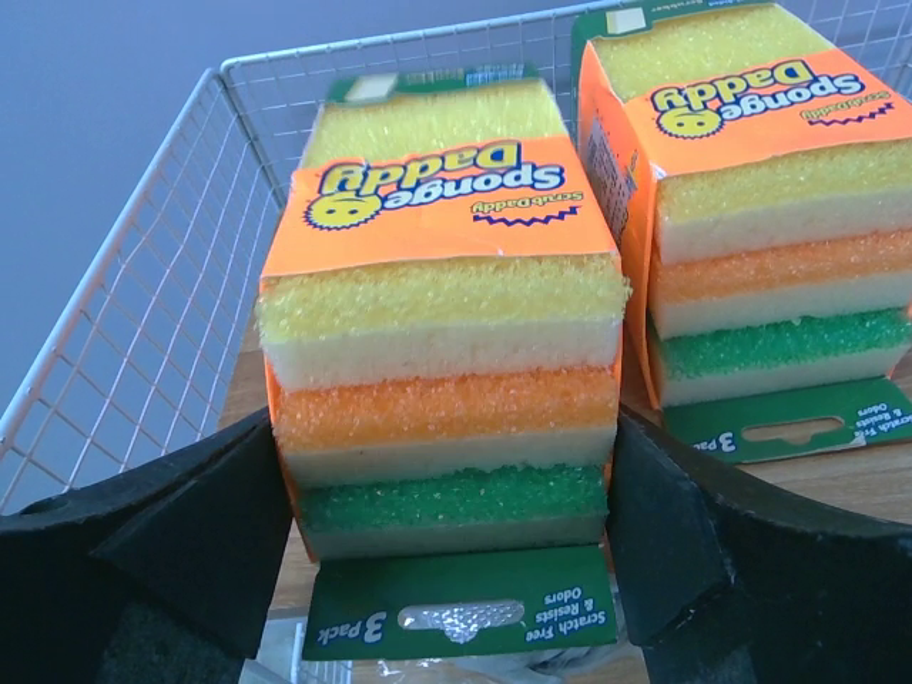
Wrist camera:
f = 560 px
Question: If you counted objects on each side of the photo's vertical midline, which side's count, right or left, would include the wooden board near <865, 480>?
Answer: Right.

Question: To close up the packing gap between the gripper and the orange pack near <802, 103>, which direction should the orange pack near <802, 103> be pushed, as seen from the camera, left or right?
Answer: Left.

